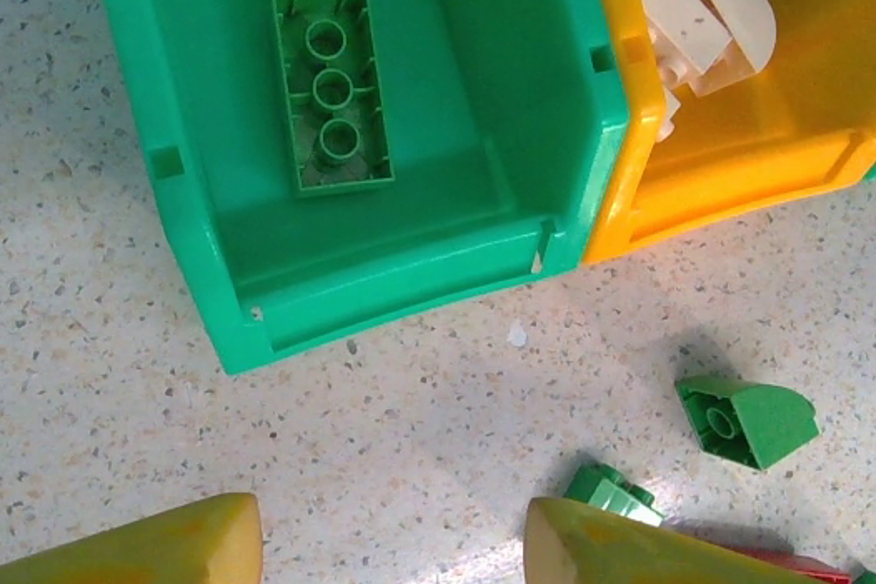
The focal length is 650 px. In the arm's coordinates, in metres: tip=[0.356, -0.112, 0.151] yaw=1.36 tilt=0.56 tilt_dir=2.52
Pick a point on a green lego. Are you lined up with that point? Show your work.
Green lego: pixel (746, 423)
Where the gripper would land: (298, 403)
Error right in the image ≈ 0.157 m
Error up in the image ≈ -0.006 m
Image right, in the arm's axes = (cos(yaw), sin(yaw)) = (cos(1.36), sin(1.36)) = (0.209, 0.978)
Image up, in the arm's axes = (-sin(yaw), cos(yaw)) = (-0.978, 0.209)
Move = error right × image right + error up × image up = 0.157 × (0.209, 0.978) + (-0.006) × (-0.978, 0.209) = (0.039, 0.152) m
Target = tip + move = (0.356, -0.112) + (0.039, 0.152) = (0.395, 0.040) m
Distance to move = √(0.039² + 0.152²) = 0.157 m
Lined up (within 0.02 m)? 0.157 ≥ 0.02, so no
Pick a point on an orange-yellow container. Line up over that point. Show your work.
Orange-yellow container: pixel (773, 157)
Where the gripper would land: (298, 403)
Error right in the image ≈ 0.154 m
Error up in the image ≈ 0.086 m
Image right, in the arm's axes = (cos(yaw), sin(yaw)) = (cos(1.36), sin(1.36)) = (0.209, 0.978)
Image up, in the arm's axes = (-sin(yaw), cos(yaw)) = (-0.978, 0.209)
Move = error right × image right + error up × image up = 0.154 × (0.209, 0.978) + 0.086 × (-0.978, 0.209) = (-0.052, 0.169) m
Target = tip + move = (0.356, -0.112) + (-0.052, 0.169) = (0.304, 0.057) m
Distance to move = √((-0.052)² + 0.169²) = 0.177 m
Already lined up (within 0.02 m)? 0.177 ≥ 0.02, so no
